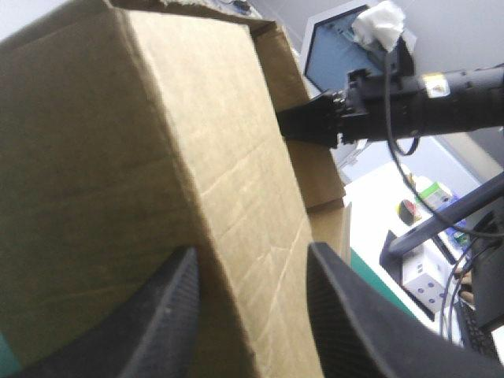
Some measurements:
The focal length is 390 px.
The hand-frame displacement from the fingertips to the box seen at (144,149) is 3.1 cm left, 3.8 cm up and 0.4 cm forward.
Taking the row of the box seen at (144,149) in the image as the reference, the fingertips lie below it.
